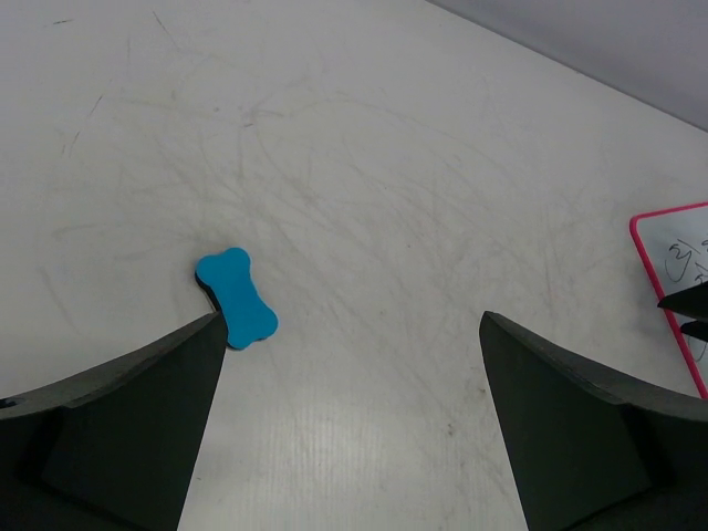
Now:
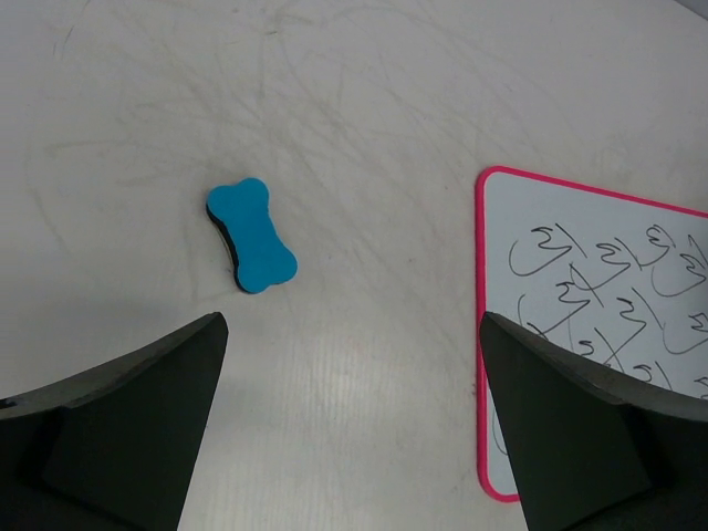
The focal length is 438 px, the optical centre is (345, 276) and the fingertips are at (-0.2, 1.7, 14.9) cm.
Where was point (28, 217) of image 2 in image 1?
[36, 293]
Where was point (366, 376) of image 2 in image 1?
[347, 422]
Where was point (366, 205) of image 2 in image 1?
[338, 265]
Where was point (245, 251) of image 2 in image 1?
[231, 311]
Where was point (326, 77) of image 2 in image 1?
[297, 159]
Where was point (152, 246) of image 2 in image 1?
[146, 312]
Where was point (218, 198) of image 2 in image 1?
[205, 266]
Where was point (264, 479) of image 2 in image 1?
[254, 528]
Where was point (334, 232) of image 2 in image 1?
[310, 291]
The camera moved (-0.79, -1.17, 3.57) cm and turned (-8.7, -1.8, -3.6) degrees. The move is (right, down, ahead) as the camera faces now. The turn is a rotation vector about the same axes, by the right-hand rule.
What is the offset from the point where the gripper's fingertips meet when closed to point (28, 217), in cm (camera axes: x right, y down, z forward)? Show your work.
Match in image 1: (36, 293)
Lens distortion: small
Without the rotation = (36, 293) rotated by (8.7, 1.8, 3.6) degrees = (55, 208)
Disparity in x = 55 - 28 = 27 px
Pixels from centre = 55 - 345 = -290 px
Depth = (focal length · move right - pixels from centre · move ahead) / disparity = (438 · (-0.79) - (-290) · 3.57) / 27 = (-346.02 - (-1035.3)) / 27 = 689.28 / 27 = 25.5 cm
Right of the camera = (x - centre x) · depth / focal length = (28 - 345) · 25.5 / 438 = -18.5 cm
Down from the camera = (y - centre y) · depth / focal length = (217 - 276) · 25.5 / 438 = -3.4 cm
Offset = (right, down, depth) - fingertips = (-18.5, -3.4, 25.5) - (-0.2, 1.7, 14.9) = (-18.3, -5.1, 10.6) cm
Between the fingers? no
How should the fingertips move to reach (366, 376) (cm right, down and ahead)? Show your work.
Match in image 1: (347, 422)
Lens distortion: small
Without the rotation = (347, 422) rotated by (8.7, 1.8, 3.6) degrees = (354, 351)
Disparity in y = 351 - 376 = -25 px
Pixels from centre = 351 - 276 = 75 px
Depth = (focal length · move down - pixels from centre · move ahead) / disparity = (438 · (-1.17) - 75 · 3.57) / (-25) = (-512.46 - 267.75) / (-25) = -780.21 / (-25) = 31.2 cm
Right of the camera = (x - centre x) · depth / focal length = (366 - 345) · 31.2 / 438 = 1.5 cm
Down from the camera = (y - centre y) · depth / focal length = (376 - 276) · 31.2 / 438 = 7.1 cm
Offset = (right, down, depth) - fingertips = (1.5, 7.1, 31.2) - (-0.2, 1.7, 14.9) = (1.7, 5.4, 16.3) cm
Between the fingers? no
